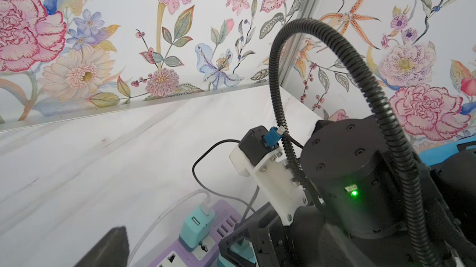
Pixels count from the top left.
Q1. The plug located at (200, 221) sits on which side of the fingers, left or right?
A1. The plug located at (200, 221)? left.

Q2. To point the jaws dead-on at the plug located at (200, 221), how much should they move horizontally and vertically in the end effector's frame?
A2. Move the gripper 3.2 centimetres left and 18.2 centimetres down.

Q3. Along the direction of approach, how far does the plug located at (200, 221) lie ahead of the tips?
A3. 15.5 centimetres or so.

